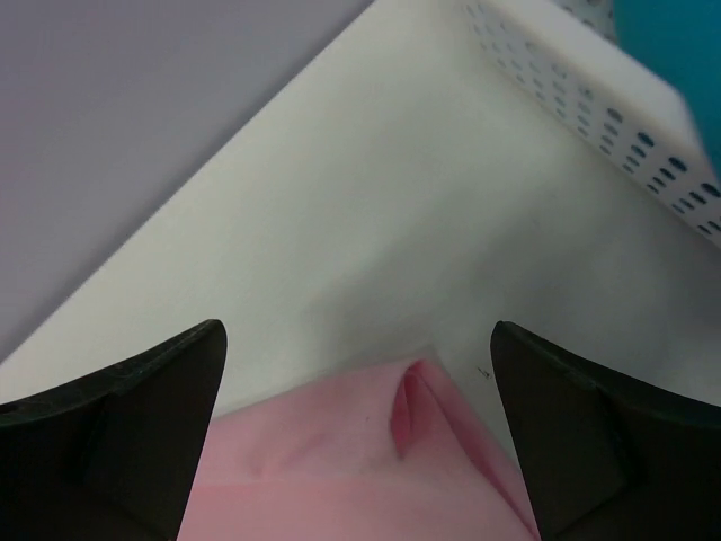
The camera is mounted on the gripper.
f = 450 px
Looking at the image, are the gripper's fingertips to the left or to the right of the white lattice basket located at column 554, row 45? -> left
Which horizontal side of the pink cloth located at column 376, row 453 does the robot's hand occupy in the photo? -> left
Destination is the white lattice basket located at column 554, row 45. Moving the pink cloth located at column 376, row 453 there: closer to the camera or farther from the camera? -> closer
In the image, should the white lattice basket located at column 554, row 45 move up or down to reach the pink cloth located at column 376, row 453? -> down
